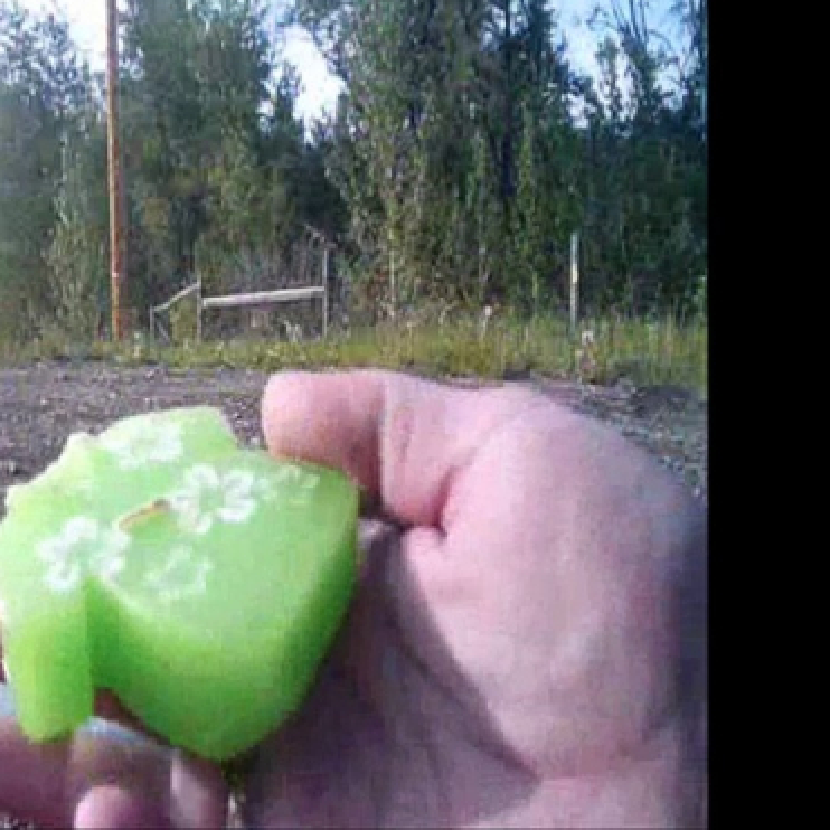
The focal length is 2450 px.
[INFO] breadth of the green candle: 6.5 centimeters
